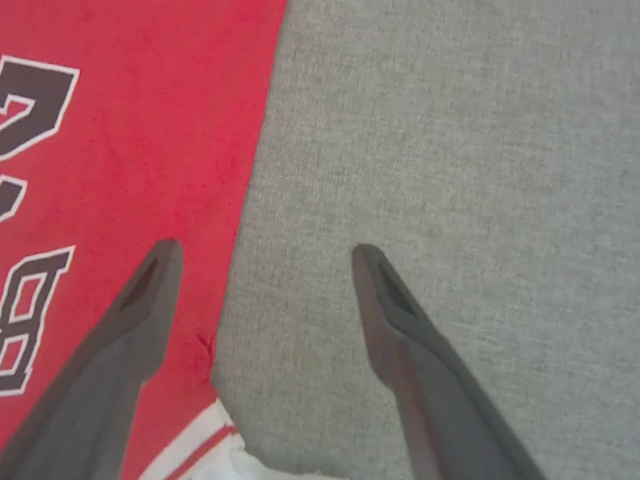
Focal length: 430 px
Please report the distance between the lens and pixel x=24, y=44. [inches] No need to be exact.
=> about 7 inches
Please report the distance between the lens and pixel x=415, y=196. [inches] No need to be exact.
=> about 7 inches
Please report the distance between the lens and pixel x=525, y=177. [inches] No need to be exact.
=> about 7 inches
